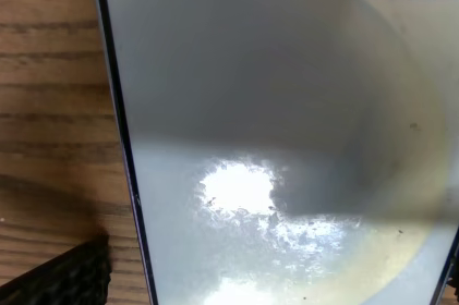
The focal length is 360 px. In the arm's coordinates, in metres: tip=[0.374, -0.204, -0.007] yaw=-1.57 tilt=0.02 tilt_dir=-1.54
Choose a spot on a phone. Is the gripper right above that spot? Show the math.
Phone: pixel (319, 58)
Spot straight below the gripper: (268, 260)
Offset right in the image ~ 0.009 m
Offset up in the image ~ 0.056 m
Image right, in the arm's axes = (cos(yaw), sin(yaw)) = (cos(-1.57), sin(-1.57)) = (0.001, -1.000)
Image up, in the arm's axes = (-sin(yaw), cos(yaw)) = (1.000, 0.001)
Move = offset right * image right + offset up * image up = 0.009 * (0.001, -1.000) + 0.056 * (1.000, 0.001) = (0.056, -0.009) m
Target = tip + move = (0.374, -0.204) + (0.056, -0.009) = (0.430, -0.213) m
Length of the move = sqrt(0.056**2 + (-0.009)**2) = 0.057 m
Lined up (within 0.02 m)? 0.057 >= 0.02, so no
